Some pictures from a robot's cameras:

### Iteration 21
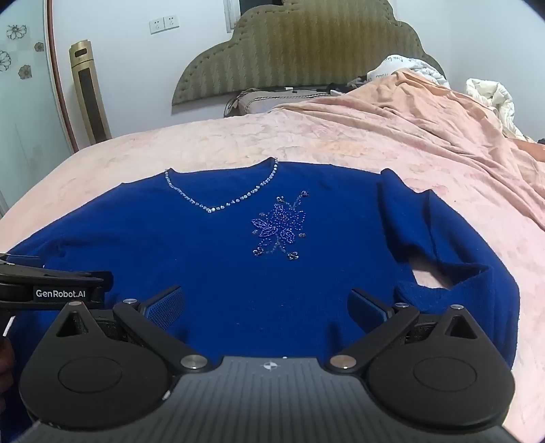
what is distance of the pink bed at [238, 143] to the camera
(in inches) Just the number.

19.6


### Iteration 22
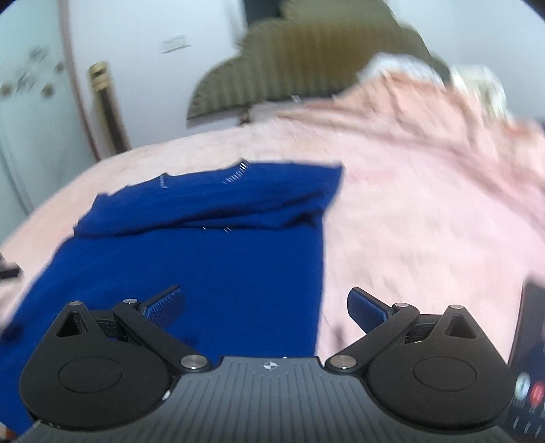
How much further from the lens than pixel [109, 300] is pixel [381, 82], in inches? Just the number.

17.6

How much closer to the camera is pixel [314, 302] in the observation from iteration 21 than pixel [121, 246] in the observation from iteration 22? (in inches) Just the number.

4.4

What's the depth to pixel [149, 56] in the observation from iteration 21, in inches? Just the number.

43.4

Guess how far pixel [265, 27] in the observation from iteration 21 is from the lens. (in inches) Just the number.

44.4

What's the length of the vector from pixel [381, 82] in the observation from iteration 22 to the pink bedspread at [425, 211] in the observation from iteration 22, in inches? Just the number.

25.1

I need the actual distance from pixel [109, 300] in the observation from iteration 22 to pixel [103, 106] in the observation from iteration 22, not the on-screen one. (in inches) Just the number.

55.7

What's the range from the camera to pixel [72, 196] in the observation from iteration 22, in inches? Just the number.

22.5

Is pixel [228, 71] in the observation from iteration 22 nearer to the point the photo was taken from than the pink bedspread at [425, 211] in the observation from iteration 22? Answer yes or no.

no

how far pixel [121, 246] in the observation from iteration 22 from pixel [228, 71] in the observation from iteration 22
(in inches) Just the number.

55.8

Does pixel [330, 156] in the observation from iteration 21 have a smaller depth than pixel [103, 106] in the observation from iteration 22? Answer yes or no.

yes

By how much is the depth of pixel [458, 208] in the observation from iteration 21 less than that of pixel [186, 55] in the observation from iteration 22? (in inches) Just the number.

39.0

